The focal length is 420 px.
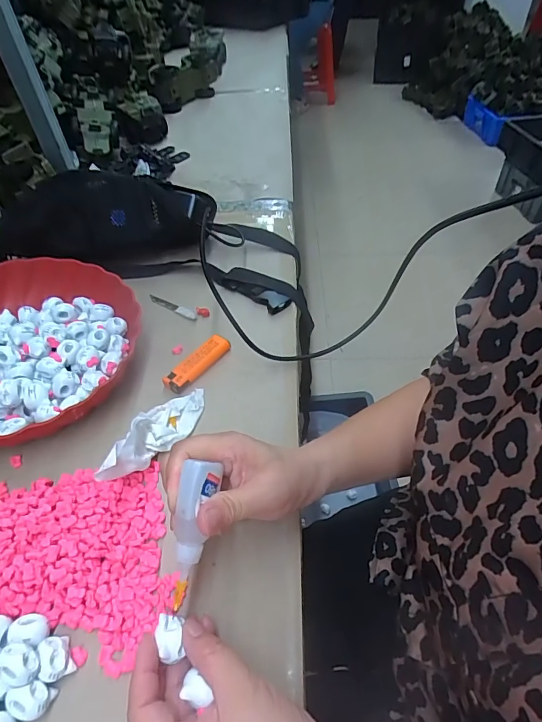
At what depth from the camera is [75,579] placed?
29.3 centimetres

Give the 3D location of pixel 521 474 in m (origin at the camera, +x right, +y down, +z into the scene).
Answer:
(0.135, 0.062, 0.224)

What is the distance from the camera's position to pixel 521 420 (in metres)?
0.23

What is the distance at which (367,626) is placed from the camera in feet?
1.37

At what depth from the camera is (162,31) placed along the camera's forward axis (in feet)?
4.67

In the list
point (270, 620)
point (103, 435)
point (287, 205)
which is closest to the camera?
point (270, 620)

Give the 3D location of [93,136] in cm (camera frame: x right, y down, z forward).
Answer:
(-33.0, -41.4, 80.4)

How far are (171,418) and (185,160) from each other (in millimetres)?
644

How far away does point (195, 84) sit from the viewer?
1091 millimetres

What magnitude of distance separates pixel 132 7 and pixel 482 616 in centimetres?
142.9

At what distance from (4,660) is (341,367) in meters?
1.32

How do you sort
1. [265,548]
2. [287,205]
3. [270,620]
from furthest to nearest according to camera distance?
1. [287,205]
2. [265,548]
3. [270,620]

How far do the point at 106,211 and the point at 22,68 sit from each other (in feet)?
0.90

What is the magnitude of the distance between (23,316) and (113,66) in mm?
723

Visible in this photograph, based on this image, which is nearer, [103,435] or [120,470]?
[120,470]

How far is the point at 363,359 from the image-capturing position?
1.52 m

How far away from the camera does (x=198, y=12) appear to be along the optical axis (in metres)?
1.61

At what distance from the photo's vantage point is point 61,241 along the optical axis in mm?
533

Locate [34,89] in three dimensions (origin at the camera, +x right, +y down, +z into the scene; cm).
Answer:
(-34.4, -39.2, 63.2)

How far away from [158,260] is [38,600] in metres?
0.42

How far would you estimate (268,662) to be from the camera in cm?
27.1

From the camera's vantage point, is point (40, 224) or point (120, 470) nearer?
point (120, 470)
